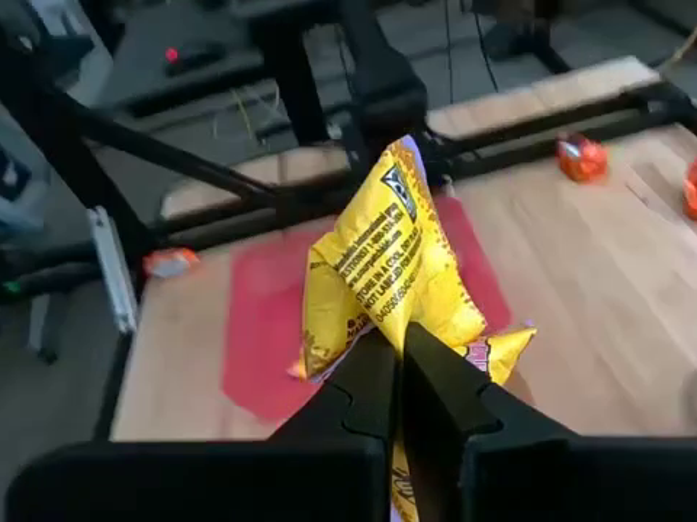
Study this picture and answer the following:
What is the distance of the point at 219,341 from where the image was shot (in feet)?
1.715

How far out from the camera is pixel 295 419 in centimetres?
6.3

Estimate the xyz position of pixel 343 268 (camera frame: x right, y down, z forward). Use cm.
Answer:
(-0.1, 0.2, 10.0)

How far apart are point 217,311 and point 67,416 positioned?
1.336 meters

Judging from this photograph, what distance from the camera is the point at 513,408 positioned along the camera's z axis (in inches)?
2.57

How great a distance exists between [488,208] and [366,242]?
0.503m

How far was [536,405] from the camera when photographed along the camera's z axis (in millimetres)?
395

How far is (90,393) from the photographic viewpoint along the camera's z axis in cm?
159.4

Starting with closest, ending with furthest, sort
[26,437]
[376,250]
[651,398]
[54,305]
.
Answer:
[376,250], [651,398], [26,437], [54,305]

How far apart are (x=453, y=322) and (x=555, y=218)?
0.469m

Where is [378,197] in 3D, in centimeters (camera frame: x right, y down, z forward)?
(0.7, -1.4, 10.2)

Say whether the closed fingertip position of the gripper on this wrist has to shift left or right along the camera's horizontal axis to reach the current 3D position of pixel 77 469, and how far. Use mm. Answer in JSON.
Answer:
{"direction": "left", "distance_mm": 32}

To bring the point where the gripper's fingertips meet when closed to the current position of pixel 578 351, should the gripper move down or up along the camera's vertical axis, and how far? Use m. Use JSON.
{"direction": "down", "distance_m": 0.063}

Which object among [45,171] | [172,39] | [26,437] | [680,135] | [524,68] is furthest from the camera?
[524,68]

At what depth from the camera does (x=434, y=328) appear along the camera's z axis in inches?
4.56

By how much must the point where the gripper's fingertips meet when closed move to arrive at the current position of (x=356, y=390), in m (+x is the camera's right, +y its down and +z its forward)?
(-0.011, 0.001, -0.038)

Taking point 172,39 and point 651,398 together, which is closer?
point 651,398

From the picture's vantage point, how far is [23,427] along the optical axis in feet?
5.115

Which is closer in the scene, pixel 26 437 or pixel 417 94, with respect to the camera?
pixel 417 94

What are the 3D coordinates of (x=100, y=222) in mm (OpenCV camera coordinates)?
(-299, -47, 572)

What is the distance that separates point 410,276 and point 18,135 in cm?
189.8

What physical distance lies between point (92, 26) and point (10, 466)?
2585 millimetres

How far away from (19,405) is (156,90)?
133.6 centimetres

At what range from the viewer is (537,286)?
47.5 centimetres

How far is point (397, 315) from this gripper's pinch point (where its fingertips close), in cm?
1.7

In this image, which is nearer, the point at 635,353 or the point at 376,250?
the point at 376,250

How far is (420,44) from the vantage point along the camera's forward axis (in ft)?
9.365
